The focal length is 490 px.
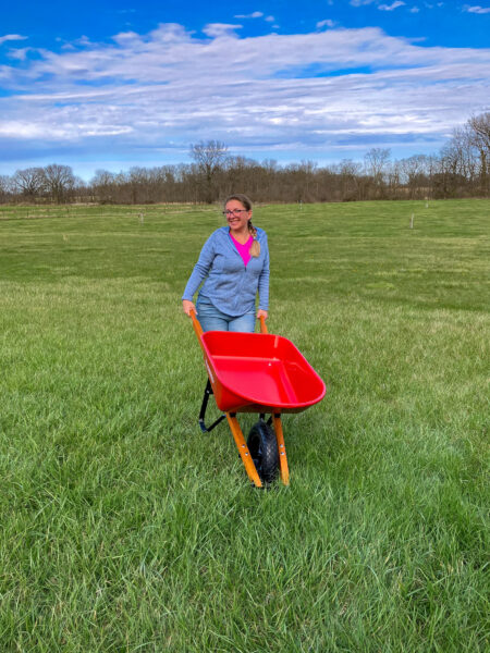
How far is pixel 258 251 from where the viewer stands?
483 cm

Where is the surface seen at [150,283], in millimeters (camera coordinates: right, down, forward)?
(-2949, -1347, 15234)

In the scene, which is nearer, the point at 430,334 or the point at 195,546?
the point at 195,546

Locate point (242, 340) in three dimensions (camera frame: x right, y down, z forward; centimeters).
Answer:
(-2, 12, 430)

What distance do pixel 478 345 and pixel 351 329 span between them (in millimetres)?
2144

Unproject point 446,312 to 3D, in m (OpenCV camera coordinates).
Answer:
(4.36, -0.29, 10.50)

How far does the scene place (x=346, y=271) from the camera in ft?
60.7

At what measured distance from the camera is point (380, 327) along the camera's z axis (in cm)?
895

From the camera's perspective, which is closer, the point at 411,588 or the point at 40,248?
the point at 411,588

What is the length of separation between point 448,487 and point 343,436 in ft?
3.42

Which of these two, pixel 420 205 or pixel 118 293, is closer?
pixel 118 293

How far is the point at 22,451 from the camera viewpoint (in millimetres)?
3811

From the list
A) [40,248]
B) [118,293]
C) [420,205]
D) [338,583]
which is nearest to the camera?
[338,583]

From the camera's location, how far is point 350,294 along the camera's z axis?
13.5m

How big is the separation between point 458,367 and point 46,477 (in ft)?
16.9

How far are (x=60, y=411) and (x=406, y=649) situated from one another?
3490 mm

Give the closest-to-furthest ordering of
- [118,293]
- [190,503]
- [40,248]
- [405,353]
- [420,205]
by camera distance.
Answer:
[190,503], [405,353], [118,293], [40,248], [420,205]

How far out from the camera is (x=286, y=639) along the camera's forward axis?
85.2 inches

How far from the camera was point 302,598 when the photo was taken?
2.38m

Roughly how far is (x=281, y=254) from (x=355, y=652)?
23.7 m

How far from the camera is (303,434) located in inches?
169

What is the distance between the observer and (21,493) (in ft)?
10.7

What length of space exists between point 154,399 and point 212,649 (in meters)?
3.06
